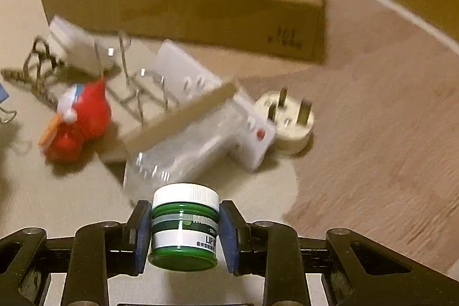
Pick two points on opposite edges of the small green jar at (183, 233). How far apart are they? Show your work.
Actual size ≈ 3.2 cm
Endpoints: (182, 271), (186, 183)
Size in the image = √((186 - 182)² + (271 - 183)²) = 88 px
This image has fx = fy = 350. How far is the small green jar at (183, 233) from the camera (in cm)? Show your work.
Depth = focal length · actual size / size in the image = 350 · 3.2 / 88 = 12.7 cm
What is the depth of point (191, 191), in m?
0.124
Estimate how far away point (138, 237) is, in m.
0.101
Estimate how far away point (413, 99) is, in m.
0.295
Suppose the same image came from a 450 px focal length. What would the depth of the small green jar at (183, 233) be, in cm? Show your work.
Depth = focal length · actual size / size in the image = 450 · 3.2 / 88 = 16.4 cm
